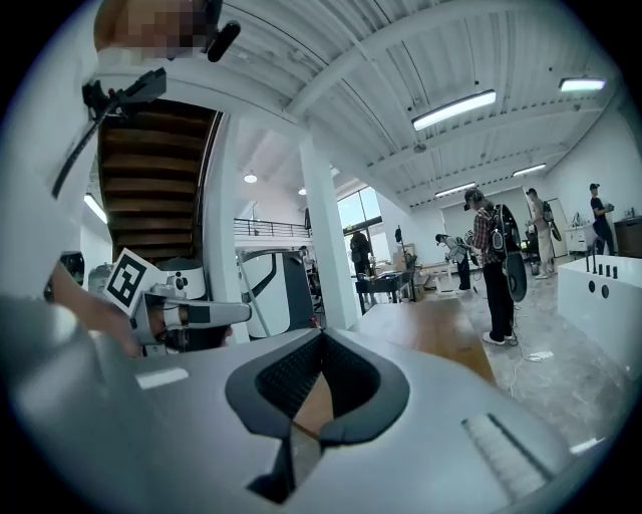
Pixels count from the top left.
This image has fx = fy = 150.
Operator: Give the pixel coordinates of any table. Write n/a for anything that's not in the picture.
Robot: 430,326
Operator: Ranking the point at 192,221 and the point at 342,299 by distance from the camera, which comes out farther?
Robot: That's the point at 192,221.
